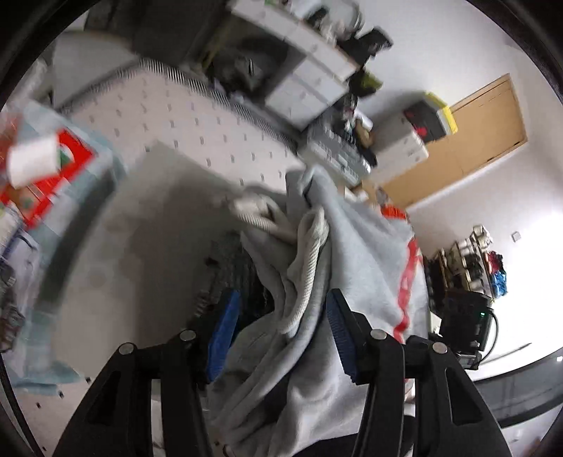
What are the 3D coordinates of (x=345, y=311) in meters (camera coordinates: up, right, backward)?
(-0.032, 0.029, -0.093)

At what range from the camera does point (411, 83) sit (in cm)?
113.2

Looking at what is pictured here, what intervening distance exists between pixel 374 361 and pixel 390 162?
5.222 feet

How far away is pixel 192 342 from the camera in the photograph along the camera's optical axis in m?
0.07

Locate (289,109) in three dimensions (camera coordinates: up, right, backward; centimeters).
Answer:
(78.7, 4.3, -113.2)

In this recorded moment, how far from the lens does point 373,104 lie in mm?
1380

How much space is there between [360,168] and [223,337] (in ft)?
4.30

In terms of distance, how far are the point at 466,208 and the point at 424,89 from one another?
1.26 meters

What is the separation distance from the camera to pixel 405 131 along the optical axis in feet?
3.71

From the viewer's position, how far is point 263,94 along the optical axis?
42.80 inches

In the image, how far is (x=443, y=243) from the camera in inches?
68.54

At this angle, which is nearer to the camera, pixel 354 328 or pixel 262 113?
pixel 354 328

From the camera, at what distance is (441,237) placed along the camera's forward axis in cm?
178.8

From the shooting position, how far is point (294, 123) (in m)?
1.20

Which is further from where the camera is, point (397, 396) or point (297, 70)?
point (297, 70)

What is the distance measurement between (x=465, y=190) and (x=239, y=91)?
232.9 cm

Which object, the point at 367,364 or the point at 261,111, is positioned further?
the point at 261,111

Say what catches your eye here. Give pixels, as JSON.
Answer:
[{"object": "perforated white counter", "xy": [183, 123]}, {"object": "grey sweatshirt", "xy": [352, 246]}]
